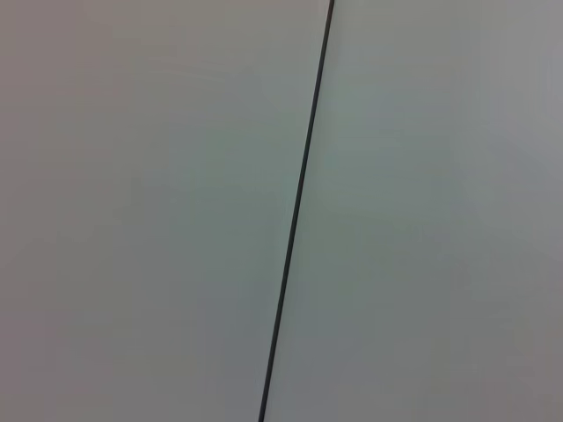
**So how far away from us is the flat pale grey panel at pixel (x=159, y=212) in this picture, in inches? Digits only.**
16.1

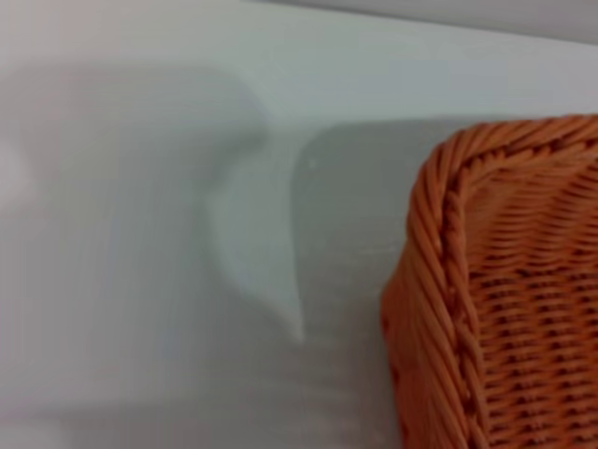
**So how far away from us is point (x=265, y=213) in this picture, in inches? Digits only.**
9.7

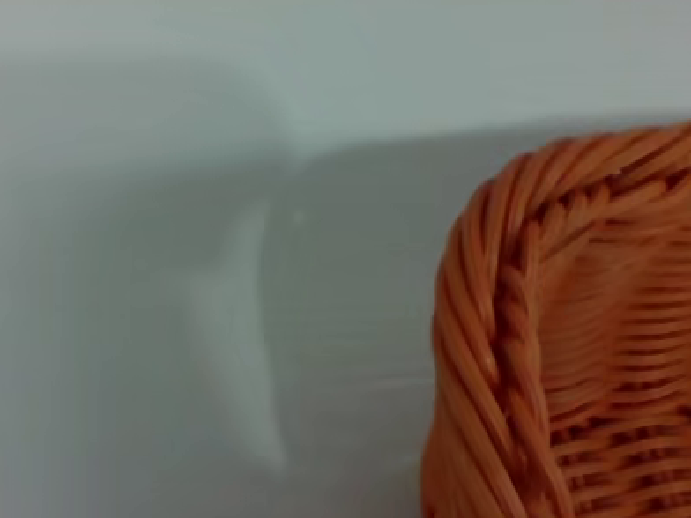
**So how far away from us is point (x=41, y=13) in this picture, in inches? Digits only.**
10.8

